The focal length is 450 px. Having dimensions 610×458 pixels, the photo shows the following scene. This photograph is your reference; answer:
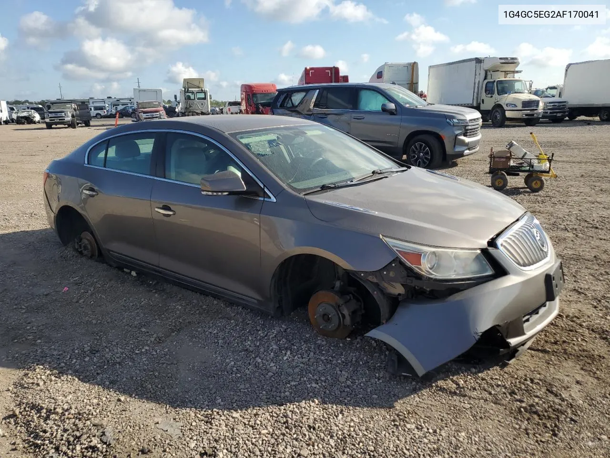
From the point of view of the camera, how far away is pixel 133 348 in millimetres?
3342

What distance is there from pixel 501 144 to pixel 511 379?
45.8 feet

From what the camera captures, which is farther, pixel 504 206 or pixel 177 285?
pixel 177 285

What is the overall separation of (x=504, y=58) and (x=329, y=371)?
81.2ft

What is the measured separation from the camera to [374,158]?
4230 millimetres

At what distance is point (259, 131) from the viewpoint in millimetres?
3785

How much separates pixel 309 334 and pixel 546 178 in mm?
7926

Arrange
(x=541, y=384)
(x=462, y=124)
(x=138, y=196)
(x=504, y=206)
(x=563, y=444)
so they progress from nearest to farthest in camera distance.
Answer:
1. (x=563, y=444)
2. (x=541, y=384)
3. (x=504, y=206)
4. (x=138, y=196)
5. (x=462, y=124)

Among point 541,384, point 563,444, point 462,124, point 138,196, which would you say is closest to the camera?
point 563,444

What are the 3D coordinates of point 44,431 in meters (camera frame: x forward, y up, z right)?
(2.53, -1.13, -1.45)

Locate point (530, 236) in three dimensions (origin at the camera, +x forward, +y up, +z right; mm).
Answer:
(3010, -49, 1497)

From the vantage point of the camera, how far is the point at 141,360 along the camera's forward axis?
10.4 ft

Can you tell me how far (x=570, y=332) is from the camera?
3277mm

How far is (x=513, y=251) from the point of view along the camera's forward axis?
110 inches

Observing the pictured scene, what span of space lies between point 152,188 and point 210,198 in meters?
0.71

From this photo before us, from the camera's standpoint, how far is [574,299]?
378 cm

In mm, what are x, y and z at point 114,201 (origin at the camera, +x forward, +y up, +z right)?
(4223, 260, -1772)

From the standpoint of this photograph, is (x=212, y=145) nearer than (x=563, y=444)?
No

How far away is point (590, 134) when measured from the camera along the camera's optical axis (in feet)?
58.7

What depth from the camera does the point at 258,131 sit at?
3773 mm

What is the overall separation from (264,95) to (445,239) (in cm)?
2582

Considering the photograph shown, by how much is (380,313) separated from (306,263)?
0.63 m

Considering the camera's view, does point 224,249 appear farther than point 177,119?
No
